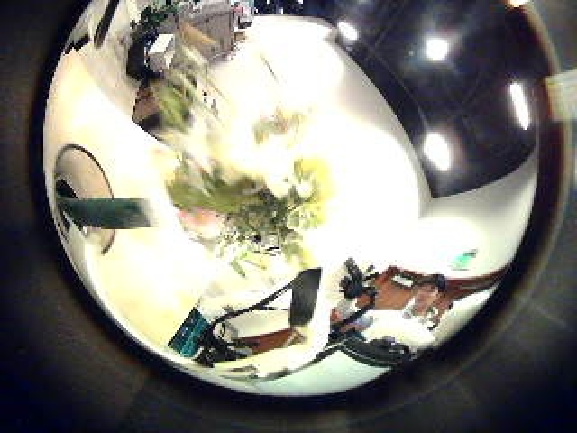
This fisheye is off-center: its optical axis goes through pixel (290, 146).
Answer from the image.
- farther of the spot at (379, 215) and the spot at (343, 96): the spot at (343, 96)
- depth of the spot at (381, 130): 191 cm
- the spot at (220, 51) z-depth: 164 cm
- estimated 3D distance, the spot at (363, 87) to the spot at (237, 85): 217 cm
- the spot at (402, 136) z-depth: 199 cm
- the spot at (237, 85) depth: 169 cm
